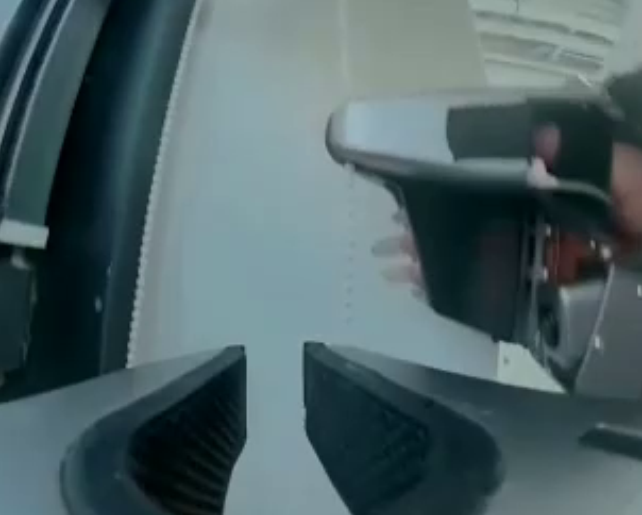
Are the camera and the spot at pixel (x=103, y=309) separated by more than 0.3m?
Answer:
no
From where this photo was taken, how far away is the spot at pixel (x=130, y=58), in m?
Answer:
0.158m
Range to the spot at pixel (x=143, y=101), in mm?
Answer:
160mm
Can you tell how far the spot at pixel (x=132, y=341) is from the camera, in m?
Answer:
0.177m
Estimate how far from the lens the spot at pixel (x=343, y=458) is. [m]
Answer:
0.099m
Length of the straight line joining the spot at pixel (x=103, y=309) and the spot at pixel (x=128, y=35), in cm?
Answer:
18.0cm
